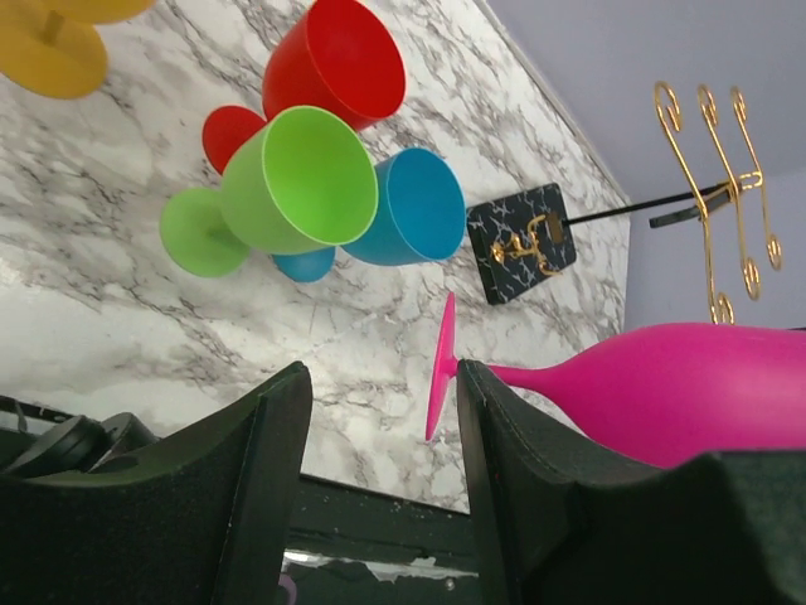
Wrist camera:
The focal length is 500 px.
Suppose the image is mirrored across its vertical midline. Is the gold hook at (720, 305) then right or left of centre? left
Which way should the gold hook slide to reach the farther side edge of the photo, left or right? left
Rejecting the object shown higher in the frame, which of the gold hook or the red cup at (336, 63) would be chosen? the gold hook
